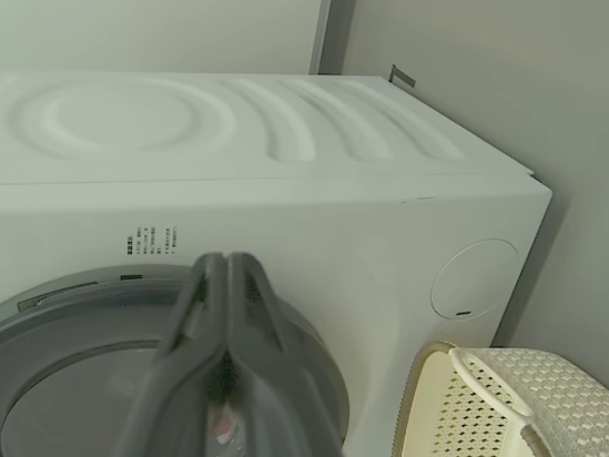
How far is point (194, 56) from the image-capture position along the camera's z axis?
37.09 inches

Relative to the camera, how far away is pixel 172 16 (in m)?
0.902

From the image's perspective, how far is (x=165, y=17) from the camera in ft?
2.949

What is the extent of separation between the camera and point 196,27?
3.026 ft
